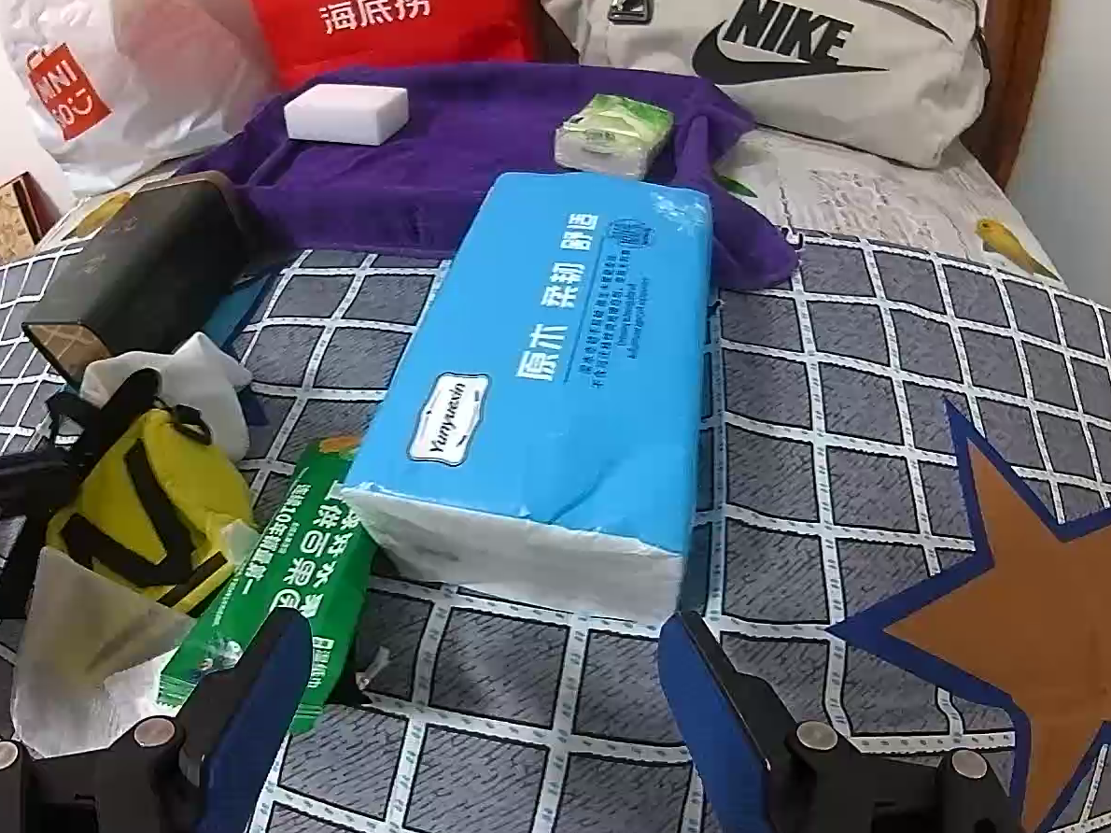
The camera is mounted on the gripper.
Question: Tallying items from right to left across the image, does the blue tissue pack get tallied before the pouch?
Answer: Yes.

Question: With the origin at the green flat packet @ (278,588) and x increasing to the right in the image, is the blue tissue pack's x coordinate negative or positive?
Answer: Positive.

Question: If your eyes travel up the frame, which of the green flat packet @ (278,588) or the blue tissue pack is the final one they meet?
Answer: The blue tissue pack.

